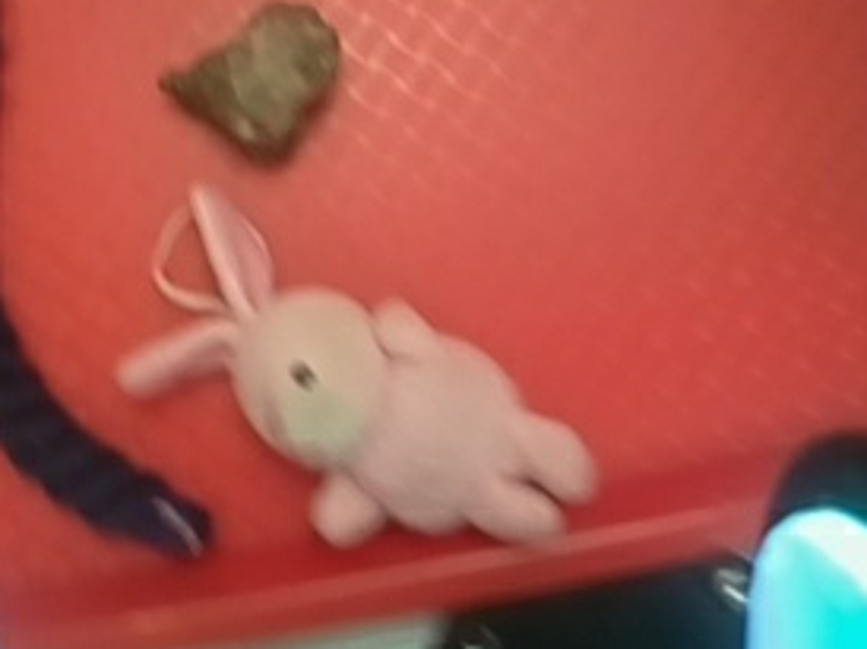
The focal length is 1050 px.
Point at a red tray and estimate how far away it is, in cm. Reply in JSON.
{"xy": [779, 102], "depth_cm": 26.0}
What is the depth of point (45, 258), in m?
0.249
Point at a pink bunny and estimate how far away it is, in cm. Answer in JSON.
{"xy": [422, 435], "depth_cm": 22.5}
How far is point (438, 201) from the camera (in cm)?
25.4
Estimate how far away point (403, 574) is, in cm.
23.5
